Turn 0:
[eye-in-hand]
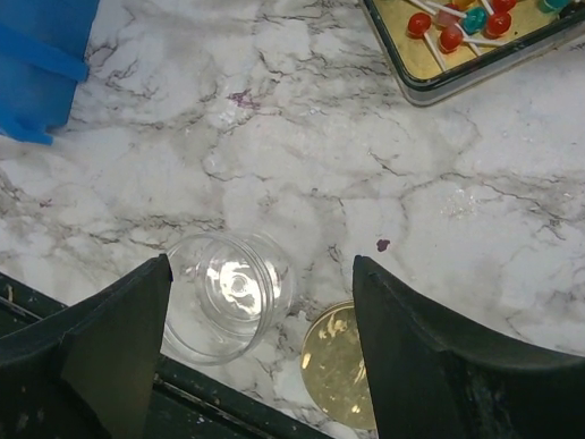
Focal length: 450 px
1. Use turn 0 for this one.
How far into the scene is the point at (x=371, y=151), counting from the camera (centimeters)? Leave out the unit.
30.6
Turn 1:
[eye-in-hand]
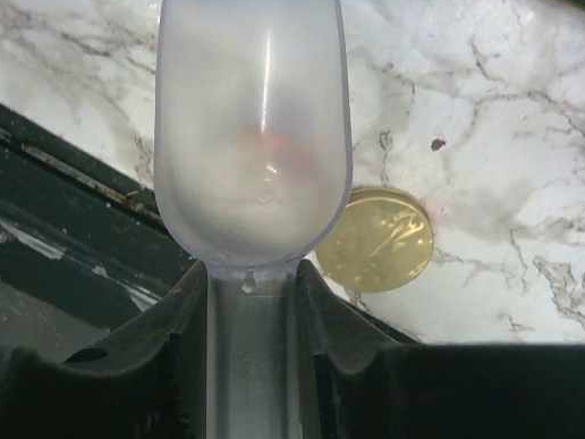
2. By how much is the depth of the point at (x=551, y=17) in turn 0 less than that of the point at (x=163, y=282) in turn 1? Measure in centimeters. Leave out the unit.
9.0
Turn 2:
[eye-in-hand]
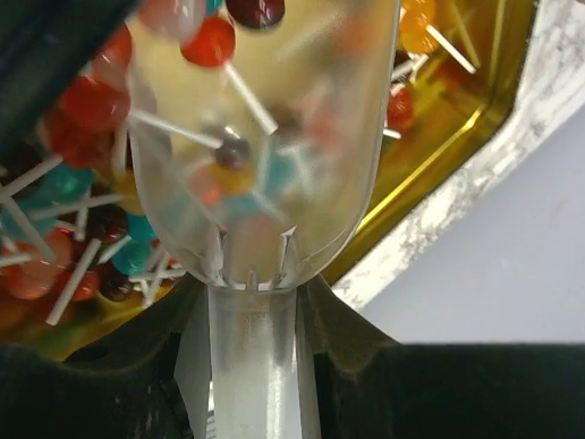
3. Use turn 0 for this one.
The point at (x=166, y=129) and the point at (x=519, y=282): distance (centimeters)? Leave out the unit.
27.4
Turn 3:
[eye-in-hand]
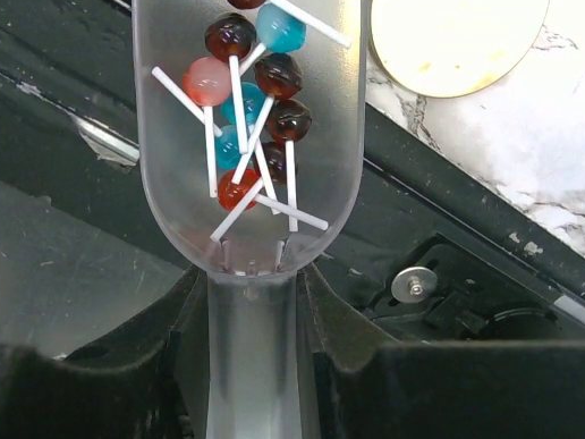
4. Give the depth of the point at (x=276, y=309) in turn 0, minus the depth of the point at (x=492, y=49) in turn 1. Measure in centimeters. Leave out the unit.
7.2
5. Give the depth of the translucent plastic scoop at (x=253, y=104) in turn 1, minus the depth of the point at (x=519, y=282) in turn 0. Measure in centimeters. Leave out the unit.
-15.6
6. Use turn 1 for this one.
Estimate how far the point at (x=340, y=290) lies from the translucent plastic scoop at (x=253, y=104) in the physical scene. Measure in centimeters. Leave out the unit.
25.1
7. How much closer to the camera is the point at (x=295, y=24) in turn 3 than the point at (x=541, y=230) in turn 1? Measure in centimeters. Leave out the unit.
19.7
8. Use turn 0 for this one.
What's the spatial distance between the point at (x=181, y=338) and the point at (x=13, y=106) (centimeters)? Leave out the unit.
21.3
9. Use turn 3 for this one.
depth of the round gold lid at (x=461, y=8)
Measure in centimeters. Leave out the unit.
20.5
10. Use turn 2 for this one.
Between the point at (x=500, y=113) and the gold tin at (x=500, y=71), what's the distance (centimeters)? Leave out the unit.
2.3
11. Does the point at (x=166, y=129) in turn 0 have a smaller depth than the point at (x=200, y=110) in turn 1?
nope
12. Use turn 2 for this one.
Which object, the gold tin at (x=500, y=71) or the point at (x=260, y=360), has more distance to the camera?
gold tin at (x=500, y=71)
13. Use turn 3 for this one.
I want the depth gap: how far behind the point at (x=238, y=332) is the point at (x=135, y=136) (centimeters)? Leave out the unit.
11.9
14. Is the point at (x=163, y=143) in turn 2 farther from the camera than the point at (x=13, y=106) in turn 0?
nope
